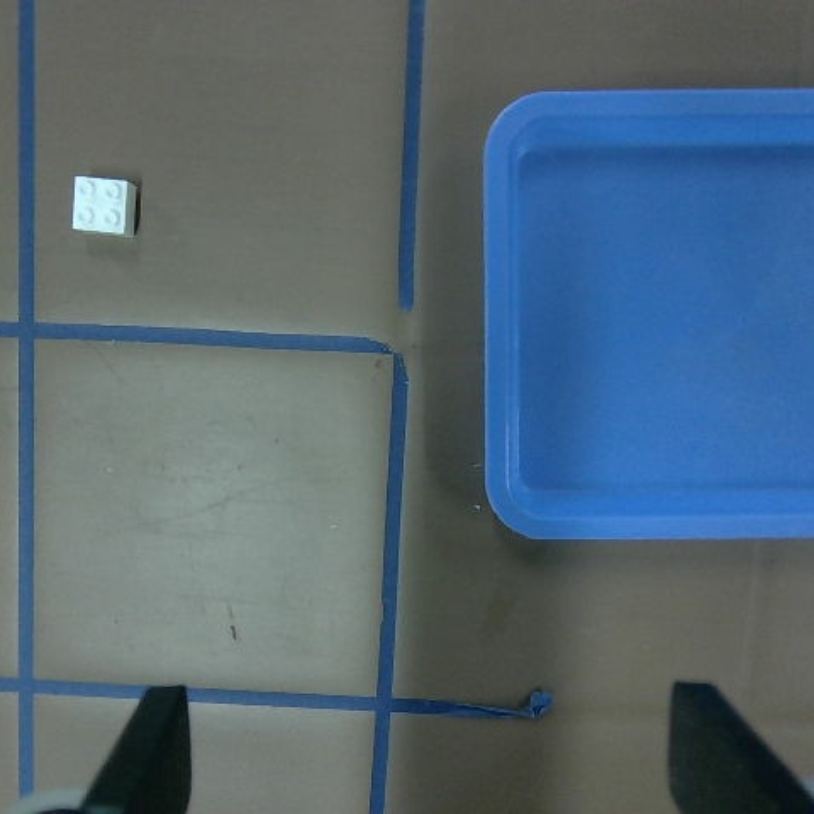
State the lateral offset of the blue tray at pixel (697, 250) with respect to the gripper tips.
right by 18.2 centimeters
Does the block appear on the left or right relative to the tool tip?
left
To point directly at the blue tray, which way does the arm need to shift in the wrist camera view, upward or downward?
up
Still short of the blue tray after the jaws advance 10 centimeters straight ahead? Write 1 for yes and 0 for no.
1
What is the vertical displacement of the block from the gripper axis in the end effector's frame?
up by 14.7 centimeters
